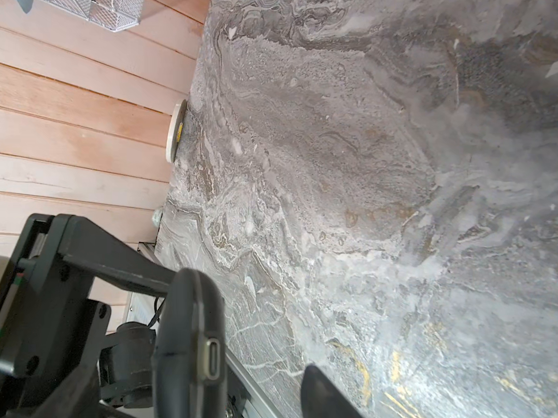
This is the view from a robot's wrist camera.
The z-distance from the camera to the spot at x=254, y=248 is 40.5 cm.
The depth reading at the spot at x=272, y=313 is 37.5 cm.
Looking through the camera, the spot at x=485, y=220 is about 25.2 cm away.
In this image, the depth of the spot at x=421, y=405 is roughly 26.7 cm.
